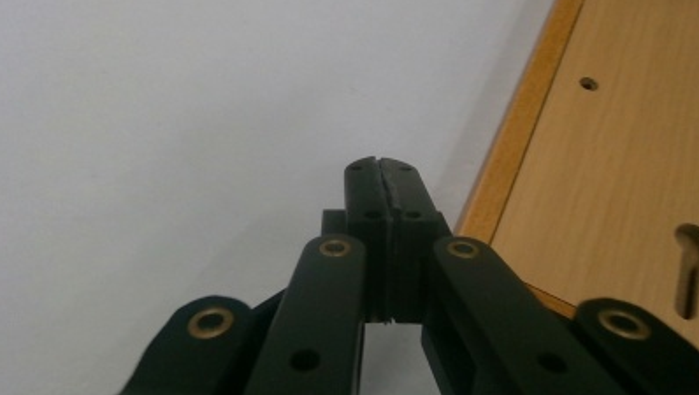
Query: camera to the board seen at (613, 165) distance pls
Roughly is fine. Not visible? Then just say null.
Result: About 0.13 m.
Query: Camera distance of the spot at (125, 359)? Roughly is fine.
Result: About 0.11 m.
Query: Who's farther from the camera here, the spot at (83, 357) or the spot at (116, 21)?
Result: The spot at (116, 21).
